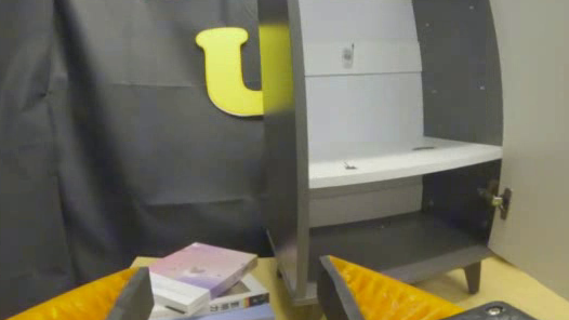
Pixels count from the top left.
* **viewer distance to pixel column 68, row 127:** 892 mm
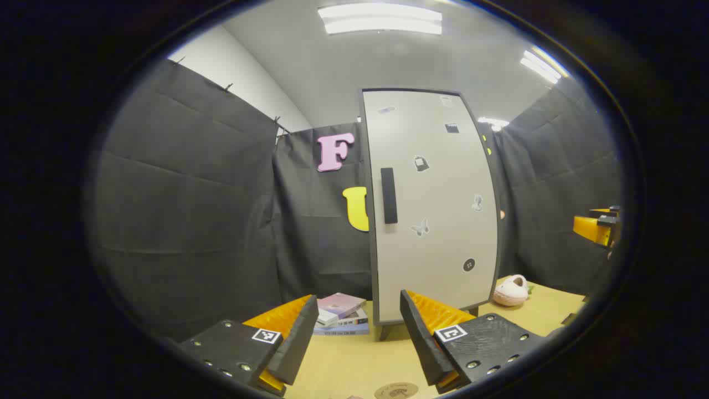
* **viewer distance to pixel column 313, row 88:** 2098 mm
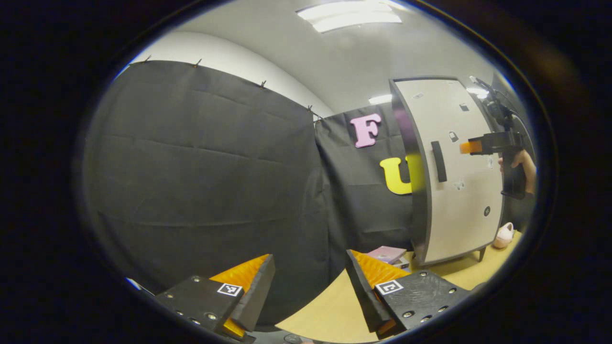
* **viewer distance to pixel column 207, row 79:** 626 mm
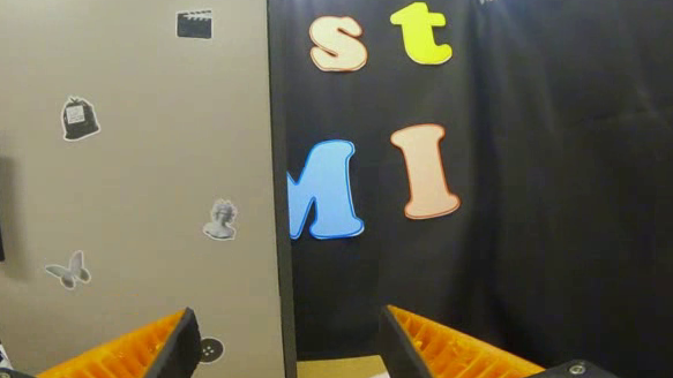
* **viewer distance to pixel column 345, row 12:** 1065 mm
